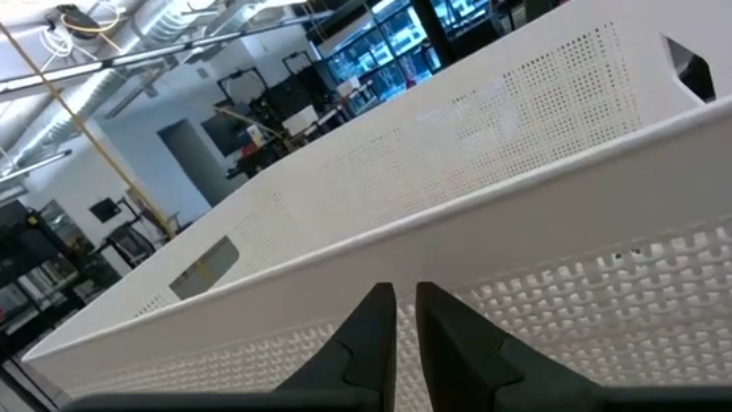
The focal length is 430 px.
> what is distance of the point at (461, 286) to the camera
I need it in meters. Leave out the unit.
0.121
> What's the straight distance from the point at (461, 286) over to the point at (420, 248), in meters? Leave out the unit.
0.016
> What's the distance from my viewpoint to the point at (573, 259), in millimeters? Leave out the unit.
107
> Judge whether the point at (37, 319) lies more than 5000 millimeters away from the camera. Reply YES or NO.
NO
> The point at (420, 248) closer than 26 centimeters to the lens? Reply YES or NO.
YES
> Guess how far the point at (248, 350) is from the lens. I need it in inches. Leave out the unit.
6.4
